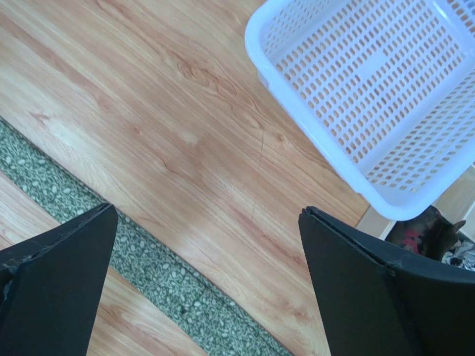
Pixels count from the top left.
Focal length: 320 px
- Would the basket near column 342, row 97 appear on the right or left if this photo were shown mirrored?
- left
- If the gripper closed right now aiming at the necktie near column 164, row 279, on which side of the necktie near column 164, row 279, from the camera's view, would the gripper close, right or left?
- right
